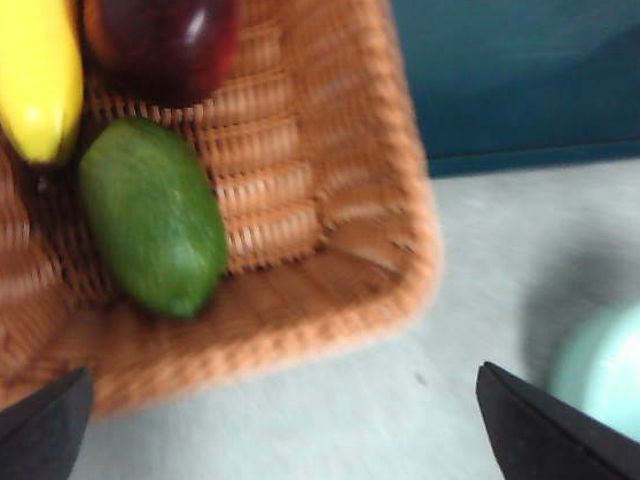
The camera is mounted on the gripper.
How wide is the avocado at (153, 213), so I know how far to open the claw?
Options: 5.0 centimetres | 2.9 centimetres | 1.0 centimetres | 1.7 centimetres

5.0 centimetres

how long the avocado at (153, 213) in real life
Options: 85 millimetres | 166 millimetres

85 millimetres

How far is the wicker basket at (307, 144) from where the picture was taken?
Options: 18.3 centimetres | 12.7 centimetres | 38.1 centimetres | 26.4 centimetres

26.4 centimetres

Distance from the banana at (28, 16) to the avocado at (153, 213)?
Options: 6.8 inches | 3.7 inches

3.7 inches

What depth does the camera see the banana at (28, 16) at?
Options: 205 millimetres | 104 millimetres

205 millimetres

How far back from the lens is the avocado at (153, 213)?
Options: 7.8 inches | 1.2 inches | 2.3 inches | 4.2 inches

7.8 inches

